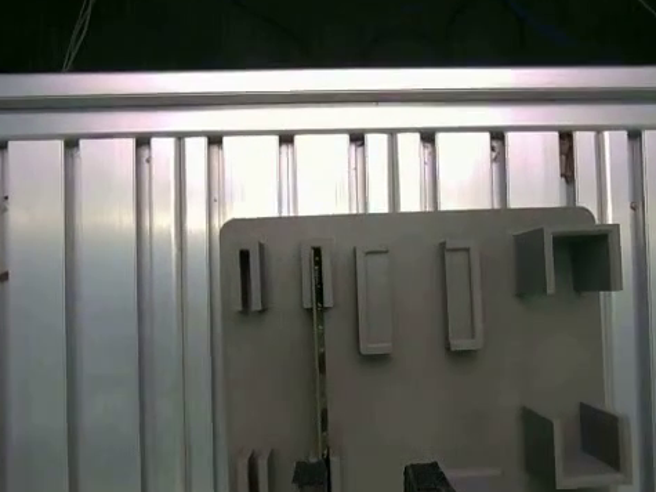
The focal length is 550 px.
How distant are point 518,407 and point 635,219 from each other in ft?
0.419

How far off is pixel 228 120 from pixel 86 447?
0.642 feet

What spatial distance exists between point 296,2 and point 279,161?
0.983 meters

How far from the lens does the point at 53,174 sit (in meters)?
0.306

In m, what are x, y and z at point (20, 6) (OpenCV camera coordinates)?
(-0.653, -0.507, 1.181)

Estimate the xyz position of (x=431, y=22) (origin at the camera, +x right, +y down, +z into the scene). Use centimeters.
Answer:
(21.9, -47.0, 117.1)

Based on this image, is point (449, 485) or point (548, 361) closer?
point (449, 485)

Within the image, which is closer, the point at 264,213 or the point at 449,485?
the point at 449,485

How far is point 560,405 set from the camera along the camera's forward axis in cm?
29.1

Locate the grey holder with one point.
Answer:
(486, 408)

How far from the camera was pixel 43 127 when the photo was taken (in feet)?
1.005

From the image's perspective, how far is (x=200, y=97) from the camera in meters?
0.311

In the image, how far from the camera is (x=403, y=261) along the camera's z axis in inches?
11.66

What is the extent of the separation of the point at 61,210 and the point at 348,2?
3.346ft

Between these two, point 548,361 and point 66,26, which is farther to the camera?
point 66,26

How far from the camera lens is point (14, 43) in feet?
3.846

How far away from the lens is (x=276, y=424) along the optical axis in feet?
0.948

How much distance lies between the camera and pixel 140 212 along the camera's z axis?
1.008ft
